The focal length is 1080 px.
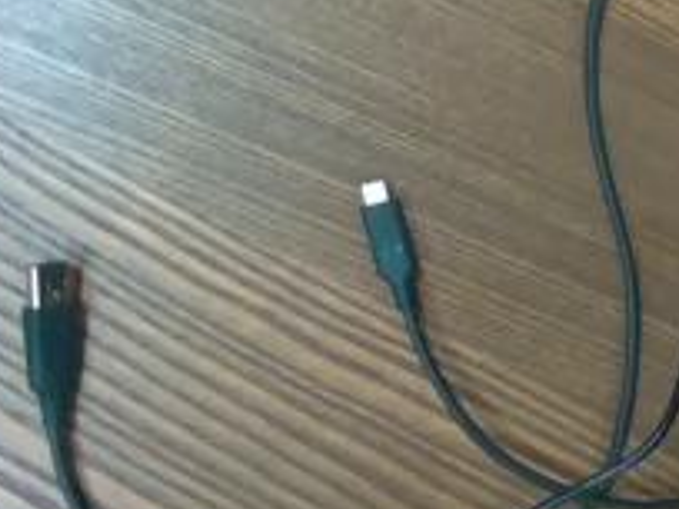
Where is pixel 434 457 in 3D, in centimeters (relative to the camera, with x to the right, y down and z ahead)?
(3.1, 6.4, 34.8)

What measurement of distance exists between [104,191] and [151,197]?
0.046ft

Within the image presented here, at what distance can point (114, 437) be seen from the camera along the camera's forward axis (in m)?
0.350

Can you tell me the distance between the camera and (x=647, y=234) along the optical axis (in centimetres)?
34.6

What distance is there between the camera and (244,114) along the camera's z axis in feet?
1.136

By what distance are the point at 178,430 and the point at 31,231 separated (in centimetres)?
7.5

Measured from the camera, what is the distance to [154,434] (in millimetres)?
350

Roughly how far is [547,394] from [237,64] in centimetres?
14.4

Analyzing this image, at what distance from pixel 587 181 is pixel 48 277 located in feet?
0.554

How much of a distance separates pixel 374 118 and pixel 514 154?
4.6cm

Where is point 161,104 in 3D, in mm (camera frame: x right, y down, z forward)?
(-53, -47, 347)

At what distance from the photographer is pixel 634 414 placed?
347 mm

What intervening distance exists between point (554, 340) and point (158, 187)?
5.25 inches

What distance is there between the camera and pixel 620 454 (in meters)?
0.347

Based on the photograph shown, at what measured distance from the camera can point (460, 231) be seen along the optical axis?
0.346 meters

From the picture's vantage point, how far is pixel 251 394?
34.9 cm

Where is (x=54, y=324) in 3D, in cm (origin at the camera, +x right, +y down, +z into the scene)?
(-8.2, 2.0, 34.4)

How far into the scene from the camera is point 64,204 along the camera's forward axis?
0.348 m
